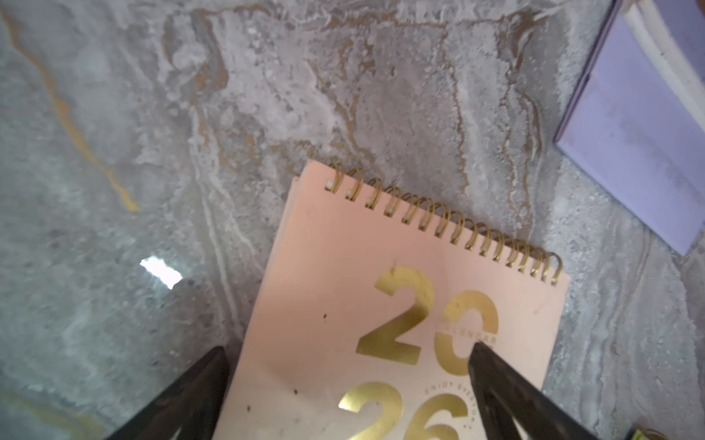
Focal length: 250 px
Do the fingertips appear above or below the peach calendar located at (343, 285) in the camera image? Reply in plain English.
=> In the camera image, the fingertips are below the peach calendar located at (343, 285).
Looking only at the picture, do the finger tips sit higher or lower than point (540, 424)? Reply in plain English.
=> The finger tips are higher in the picture.
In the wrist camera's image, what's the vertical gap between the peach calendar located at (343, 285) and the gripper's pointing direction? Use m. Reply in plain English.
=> I'd say 0.023 meters up.
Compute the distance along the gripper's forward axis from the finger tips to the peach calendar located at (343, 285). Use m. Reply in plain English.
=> 0.011 meters along the approach axis.
